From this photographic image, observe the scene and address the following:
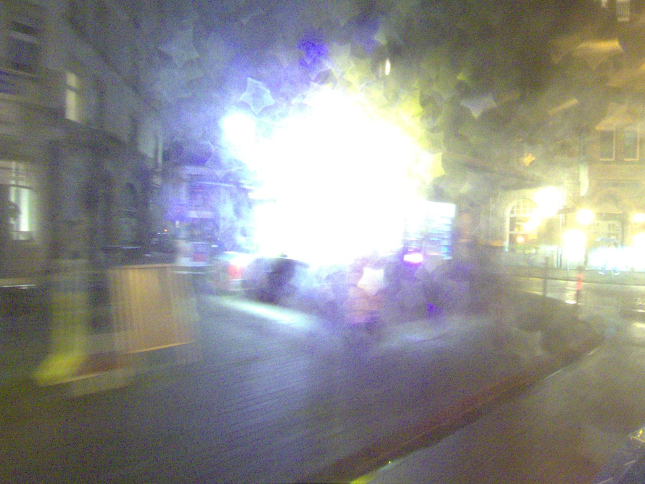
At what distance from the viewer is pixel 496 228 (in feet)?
76.9

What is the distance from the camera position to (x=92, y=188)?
16.8 m

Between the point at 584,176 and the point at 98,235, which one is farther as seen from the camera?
the point at 584,176

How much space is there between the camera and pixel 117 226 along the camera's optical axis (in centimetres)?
1981

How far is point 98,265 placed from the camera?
15.3 m

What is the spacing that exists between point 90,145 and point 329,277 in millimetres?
13619

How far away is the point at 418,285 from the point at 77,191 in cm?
1472

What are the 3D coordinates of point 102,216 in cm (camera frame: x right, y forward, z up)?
(-1063, 1922, 116)

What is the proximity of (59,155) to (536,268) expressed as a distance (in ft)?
70.3

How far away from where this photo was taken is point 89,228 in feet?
54.7

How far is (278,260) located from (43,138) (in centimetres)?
815

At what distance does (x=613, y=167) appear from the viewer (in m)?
19.8

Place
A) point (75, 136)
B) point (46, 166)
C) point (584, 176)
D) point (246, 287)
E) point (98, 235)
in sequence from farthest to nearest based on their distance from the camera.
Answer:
point (584, 176), point (98, 235), point (75, 136), point (46, 166), point (246, 287)

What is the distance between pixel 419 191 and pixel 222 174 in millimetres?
4220

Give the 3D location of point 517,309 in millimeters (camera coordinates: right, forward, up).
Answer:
(3849, 7948, -1290)

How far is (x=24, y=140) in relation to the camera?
11.1 meters

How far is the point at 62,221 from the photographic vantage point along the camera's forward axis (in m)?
14.4

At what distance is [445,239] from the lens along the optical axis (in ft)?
28.7

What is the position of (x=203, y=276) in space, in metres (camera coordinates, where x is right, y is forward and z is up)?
(-3.86, 12.97, -1.07)

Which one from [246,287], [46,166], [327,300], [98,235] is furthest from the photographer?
[98,235]

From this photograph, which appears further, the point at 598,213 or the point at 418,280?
the point at 598,213

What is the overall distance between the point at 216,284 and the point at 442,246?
18.3ft

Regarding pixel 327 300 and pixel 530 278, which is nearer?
pixel 327 300
